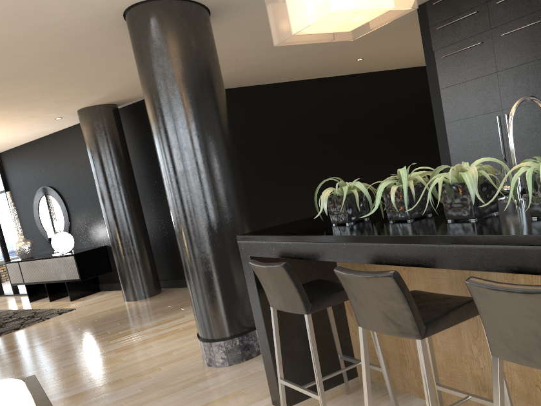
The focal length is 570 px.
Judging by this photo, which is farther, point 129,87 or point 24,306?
point 24,306

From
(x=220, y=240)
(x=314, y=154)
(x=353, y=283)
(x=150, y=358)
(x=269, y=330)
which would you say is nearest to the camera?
(x=353, y=283)

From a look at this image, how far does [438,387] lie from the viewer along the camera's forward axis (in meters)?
2.59

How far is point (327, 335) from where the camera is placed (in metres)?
3.48

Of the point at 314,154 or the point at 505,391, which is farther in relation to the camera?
the point at 314,154

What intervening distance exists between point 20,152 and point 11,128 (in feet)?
7.09

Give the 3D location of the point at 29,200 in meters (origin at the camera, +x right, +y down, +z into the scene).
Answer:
(-4.37, -0.04, 10.53)

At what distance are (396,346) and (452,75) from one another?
3.41 meters

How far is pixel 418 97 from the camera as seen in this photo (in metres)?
10.6

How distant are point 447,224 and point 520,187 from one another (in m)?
0.41

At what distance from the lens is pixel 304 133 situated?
30.6 ft

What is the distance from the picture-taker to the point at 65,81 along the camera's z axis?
617 centimetres

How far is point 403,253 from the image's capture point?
2.10 m

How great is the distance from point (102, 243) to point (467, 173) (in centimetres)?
816

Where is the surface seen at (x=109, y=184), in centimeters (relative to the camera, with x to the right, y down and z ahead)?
(-221, -24, 796)

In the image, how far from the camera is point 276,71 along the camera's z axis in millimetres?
8174

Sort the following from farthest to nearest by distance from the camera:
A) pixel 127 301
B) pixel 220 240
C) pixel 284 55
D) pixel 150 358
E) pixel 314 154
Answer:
pixel 314 154 > pixel 127 301 > pixel 284 55 > pixel 150 358 > pixel 220 240

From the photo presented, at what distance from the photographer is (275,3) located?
3.06m

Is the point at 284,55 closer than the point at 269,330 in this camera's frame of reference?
No

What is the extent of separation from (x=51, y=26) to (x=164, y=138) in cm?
115

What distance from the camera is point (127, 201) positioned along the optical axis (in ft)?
26.3

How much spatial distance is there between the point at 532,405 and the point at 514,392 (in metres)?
0.09

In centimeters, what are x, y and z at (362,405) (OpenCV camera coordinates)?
(52, 115, 314)
